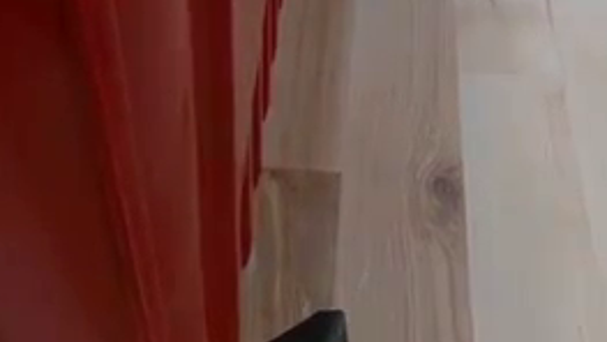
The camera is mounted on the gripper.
whats closer to the camera the point at 321,280 or the point at 462,121
the point at 321,280
whats closer to the camera the point at 328,253 or the point at 488,125
the point at 328,253
whats closer to the camera the point at 121,10 or the point at 467,313
the point at 121,10
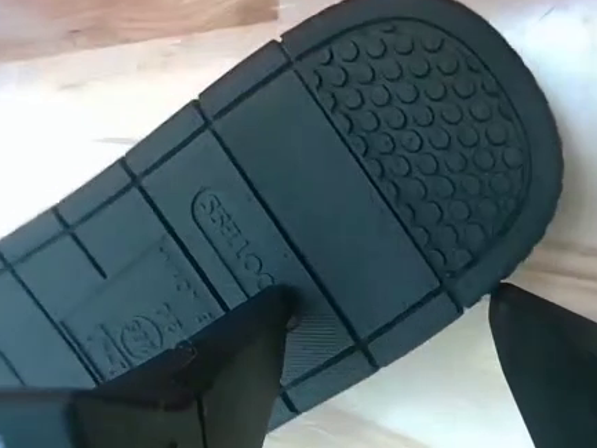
whats closer to the camera the point at 244,161 or the point at 28,188
the point at 244,161
whats closer to the camera the point at 457,224 or the point at 32,150
the point at 457,224
whats closer to the camera the point at 491,443 or the point at 309,163
the point at 309,163
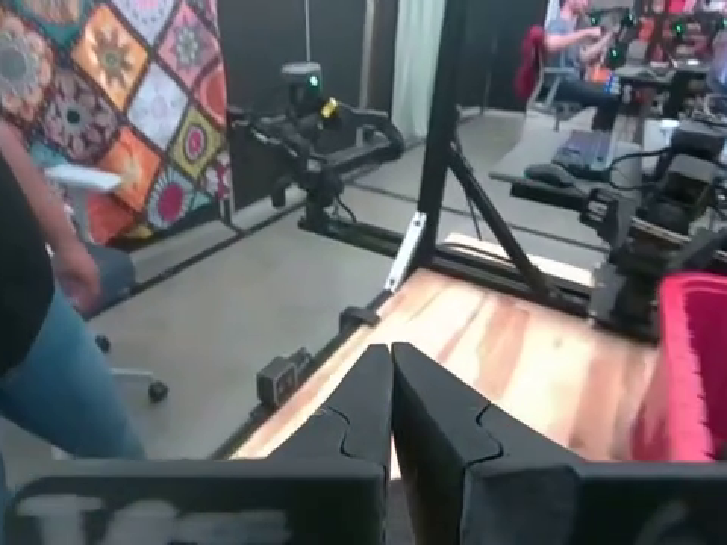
whats closer to the camera the point at 558,406 or the point at 346,261
the point at 558,406
whats closer to the camera the point at 396,429 or the point at 694,523
the point at 694,523
whats closer to the camera the point at 259,318 or the point at 573,485
the point at 573,485
